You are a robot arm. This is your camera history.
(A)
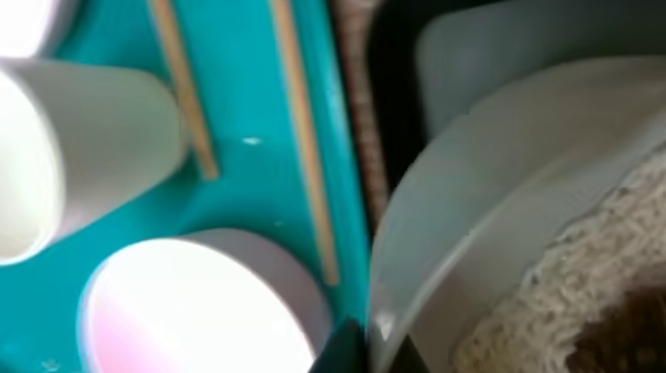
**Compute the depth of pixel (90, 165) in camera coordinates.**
Approx. 18.7 cm

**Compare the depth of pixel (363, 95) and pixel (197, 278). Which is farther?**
Pixel (197, 278)

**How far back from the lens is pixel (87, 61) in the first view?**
Approx. 25.8 cm

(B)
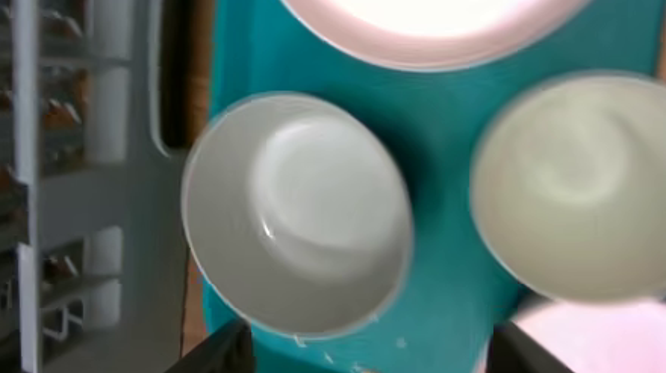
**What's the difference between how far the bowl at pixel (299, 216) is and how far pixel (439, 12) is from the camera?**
Approx. 5.1 cm

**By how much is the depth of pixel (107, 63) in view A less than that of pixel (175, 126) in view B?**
4.7 cm

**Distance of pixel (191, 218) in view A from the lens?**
Approx. 25.9 cm

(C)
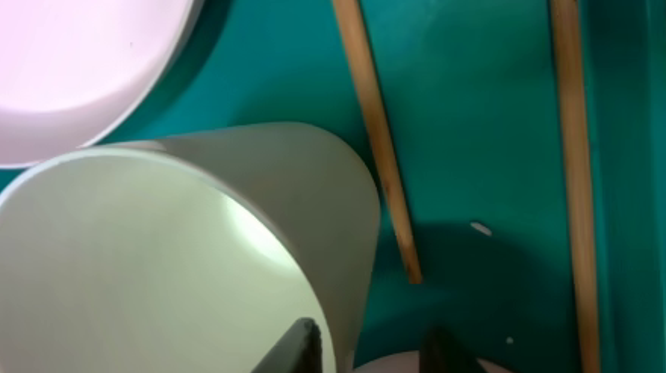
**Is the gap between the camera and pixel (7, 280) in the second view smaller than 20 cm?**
No

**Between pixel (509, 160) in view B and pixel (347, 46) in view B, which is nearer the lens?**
Pixel (509, 160) in view B

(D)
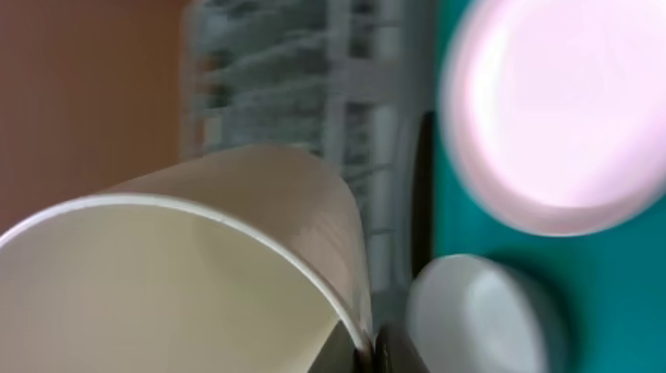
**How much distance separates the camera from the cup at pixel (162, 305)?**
Approx. 13.1 cm

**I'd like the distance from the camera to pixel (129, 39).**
Approx. 89.9 cm

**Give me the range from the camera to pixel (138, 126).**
Approx. 91.8 cm

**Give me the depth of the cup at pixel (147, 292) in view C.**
Approx. 13.5 cm

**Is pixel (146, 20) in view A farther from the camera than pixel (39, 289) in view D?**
Yes

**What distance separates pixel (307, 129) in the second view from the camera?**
Approx. 26.1 cm

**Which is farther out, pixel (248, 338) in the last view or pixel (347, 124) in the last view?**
Pixel (347, 124) in the last view

